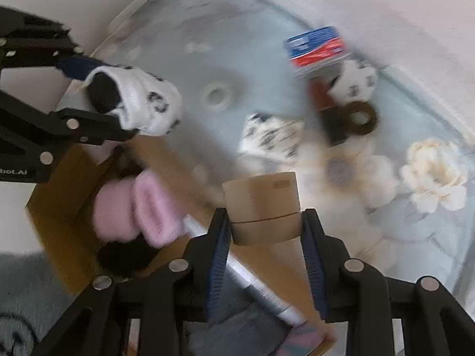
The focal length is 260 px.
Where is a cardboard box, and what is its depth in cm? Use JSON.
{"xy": [66, 200], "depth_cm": 23.8}
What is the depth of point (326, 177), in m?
0.27
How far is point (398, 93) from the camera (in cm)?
28.2
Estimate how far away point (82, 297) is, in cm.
5.2
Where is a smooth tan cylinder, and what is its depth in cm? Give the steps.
Position in the image: (263, 208)
Opposite edges: (229, 216), (299, 203)
Size in the image = √((299 - 229)² + (216 - 203)²) = 71 px
Real size ≈ 3.1 cm
Depth = focal length × real size / size in the image = 260 × 3.1 / 71 = 11.4 cm
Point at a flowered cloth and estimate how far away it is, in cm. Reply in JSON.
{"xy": [452, 200], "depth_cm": 24.2}
